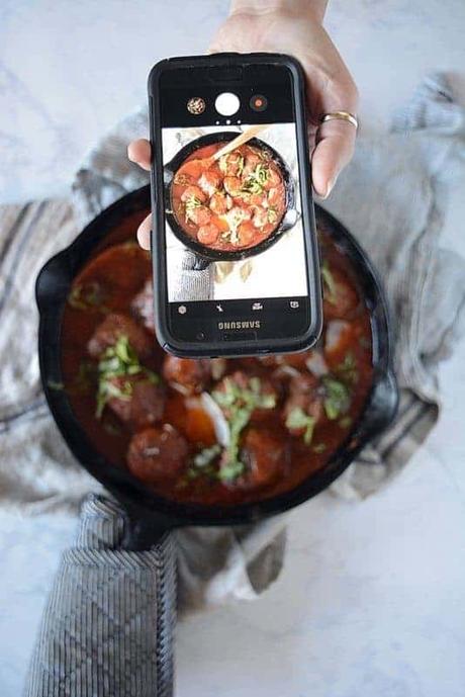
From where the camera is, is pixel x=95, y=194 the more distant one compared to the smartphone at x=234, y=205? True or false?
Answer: True
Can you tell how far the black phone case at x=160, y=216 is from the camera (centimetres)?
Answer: 63.8cm
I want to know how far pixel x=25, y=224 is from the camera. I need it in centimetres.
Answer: 79.4cm
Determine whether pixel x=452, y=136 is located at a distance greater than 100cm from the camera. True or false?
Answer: False
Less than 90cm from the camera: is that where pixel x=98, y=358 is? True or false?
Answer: True
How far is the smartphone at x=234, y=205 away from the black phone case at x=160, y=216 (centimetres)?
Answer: 4.2cm
